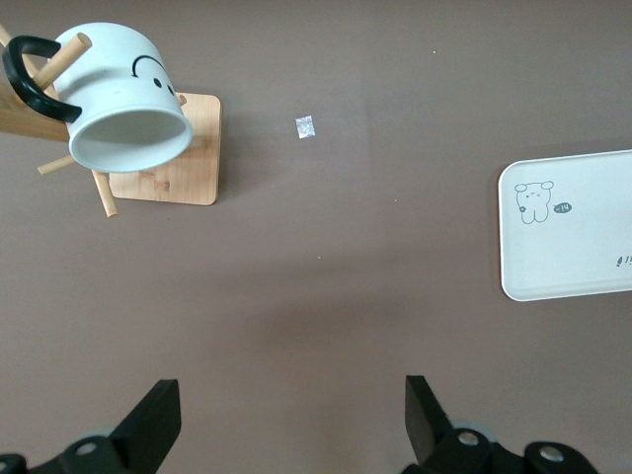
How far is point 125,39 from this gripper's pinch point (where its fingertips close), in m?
0.30

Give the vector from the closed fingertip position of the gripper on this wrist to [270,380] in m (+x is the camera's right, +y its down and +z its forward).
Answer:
(-0.070, 0.167, 0.464)

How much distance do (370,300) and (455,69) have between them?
0.37m

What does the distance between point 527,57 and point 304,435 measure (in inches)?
27.08

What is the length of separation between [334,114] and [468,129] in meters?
0.20

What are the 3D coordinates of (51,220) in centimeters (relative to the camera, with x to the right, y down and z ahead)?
(-41.3, -3.2, 58.6)

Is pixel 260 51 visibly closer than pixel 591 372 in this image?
Yes

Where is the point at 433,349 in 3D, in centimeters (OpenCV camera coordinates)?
(18.5, 17.5, 62.1)

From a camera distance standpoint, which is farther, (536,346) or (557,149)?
(536,346)

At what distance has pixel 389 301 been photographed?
60.8 cm

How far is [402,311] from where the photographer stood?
611 millimetres

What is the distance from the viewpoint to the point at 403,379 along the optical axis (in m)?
0.63

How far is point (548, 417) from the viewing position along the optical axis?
64.0 cm

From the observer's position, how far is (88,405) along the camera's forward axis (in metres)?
0.64

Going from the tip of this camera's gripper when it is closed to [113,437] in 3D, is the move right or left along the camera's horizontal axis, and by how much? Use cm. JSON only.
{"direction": "left", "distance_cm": 5.1}

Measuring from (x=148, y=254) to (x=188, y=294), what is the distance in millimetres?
88

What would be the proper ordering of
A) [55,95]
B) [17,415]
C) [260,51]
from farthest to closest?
[17,415] > [260,51] > [55,95]

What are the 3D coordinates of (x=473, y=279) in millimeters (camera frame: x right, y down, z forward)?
(244, 61, 603)

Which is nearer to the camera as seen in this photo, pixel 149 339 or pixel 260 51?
pixel 260 51

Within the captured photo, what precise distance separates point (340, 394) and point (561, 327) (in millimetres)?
377

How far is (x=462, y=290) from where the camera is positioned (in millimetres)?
606

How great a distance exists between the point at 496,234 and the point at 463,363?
0.714 feet

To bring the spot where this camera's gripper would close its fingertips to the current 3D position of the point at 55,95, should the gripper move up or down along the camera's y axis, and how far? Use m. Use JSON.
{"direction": "up", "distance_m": 0.173}

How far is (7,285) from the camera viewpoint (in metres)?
0.60

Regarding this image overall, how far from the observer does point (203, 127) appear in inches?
22.07

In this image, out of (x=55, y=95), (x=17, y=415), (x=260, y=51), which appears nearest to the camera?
(x=55, y=95)

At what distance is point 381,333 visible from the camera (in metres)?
0.62
